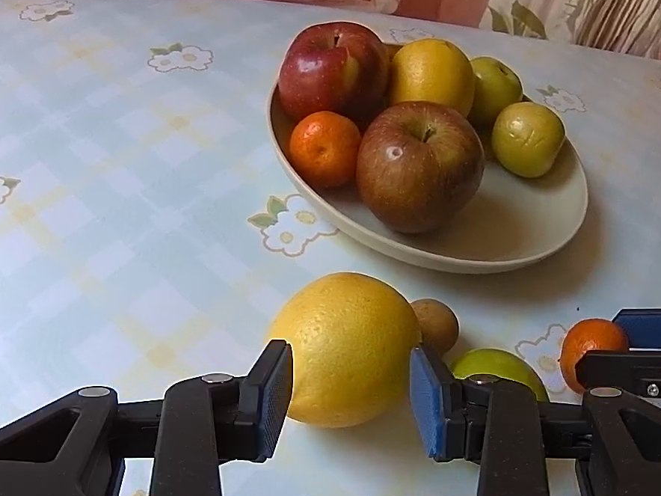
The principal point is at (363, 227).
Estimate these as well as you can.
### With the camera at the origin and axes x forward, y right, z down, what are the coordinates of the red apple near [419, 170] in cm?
[25.4, 3.2, -2.3]

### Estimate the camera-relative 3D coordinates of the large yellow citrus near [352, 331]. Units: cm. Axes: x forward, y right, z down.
[18.8, 0.2, 3.8]

